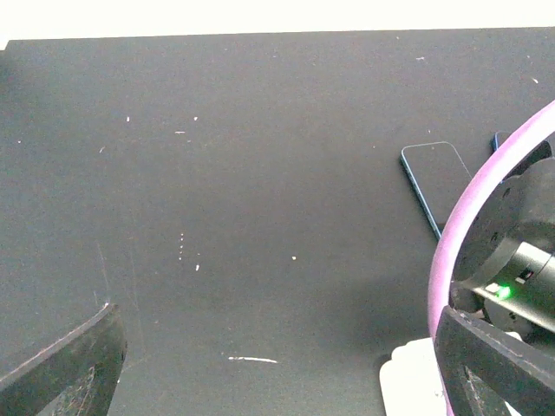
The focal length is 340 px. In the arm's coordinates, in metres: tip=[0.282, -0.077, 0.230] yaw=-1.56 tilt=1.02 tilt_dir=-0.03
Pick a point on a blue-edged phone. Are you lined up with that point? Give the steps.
Blue-edged phone: pixel (438, 173)
Spot straight below the gripper: (263, 394)
Offset right in the image ≈ 0.204 m
Offset up in the image ≈ 0.238 m
Image right, in the arm's axes = (cos(yaw), sin(yaw)) = (cos(-1.56), sin(-1.56)) = (0.011, -1.000)
Image up, in the arm's axes = (-sin(yaw), cos(yaw)) = (1.000, 0.011)
Move = offset right × image right + offset up × image up = 0.204 × (0.011, -1.000) + 0.238 × (1.000, 0.011) = (0.240, -0.201) m
Goal = tip + move = (0.282, -0.077) + (0.240, -0.201) = (0.522, -0.278) m
Distance to move = √(0.240² + (-0.201)²) = 0.313 m
Lined up (within 0.02 m)? 0.313 ≥ 0.02, so no
